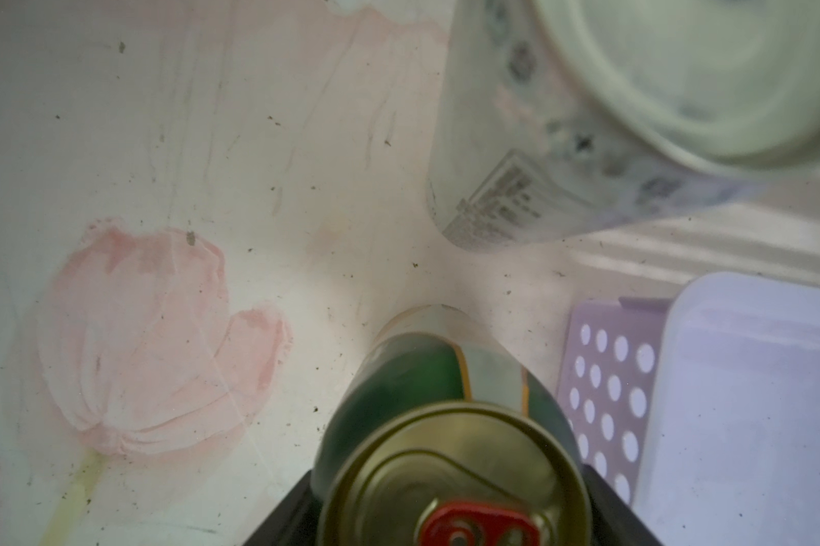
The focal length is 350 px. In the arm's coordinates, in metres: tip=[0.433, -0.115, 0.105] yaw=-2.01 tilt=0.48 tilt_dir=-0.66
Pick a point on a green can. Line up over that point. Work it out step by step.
Green can: pixel (449, 488)
Going straight down, the gripper lands at: (448, 487)
Offset right in the picture: about -0.003 m
Offset up in the picture: about 0.016 m
Picture right, in the arm's axes = (cos(yaw), sin(yaw)) = (cos(-2.01), sin(-2.01)) = (-0.425, -0.905)
Picture up, in the arm's axes = (-sin(yaw), cos(yaw)) = (0.905, -0.425)
Move = offset right * picture right + offset up * picture up = -0.003 * (-0.425, -0.905) + 0.016 * (0.905, -0.425) = (0.016, -0.004) m
Goal = tip + move = (0.433, -0.115) + (0.016, -0.004) = (0.449, -0.119) m
Length of the move = sqrt(0.016^2 + (-0.004)^2) = 0.016 m
Lined up before moving (within 0.02 m)? 0.016 < 0.02, so yes
